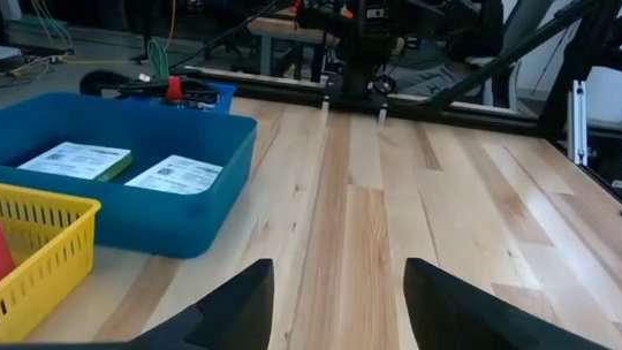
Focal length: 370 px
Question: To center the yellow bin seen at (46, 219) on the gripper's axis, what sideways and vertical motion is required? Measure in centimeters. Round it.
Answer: 22 left and 5 down

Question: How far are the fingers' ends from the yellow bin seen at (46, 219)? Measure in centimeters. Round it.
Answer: 28

